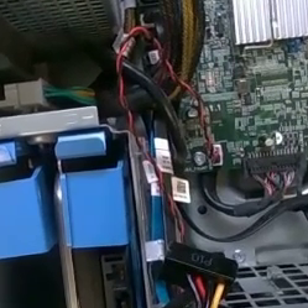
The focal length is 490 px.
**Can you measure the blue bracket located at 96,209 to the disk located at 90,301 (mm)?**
34mm

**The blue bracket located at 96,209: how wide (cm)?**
2.1cm

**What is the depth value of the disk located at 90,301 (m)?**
0.176m

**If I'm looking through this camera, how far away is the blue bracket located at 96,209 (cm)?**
16.7cm

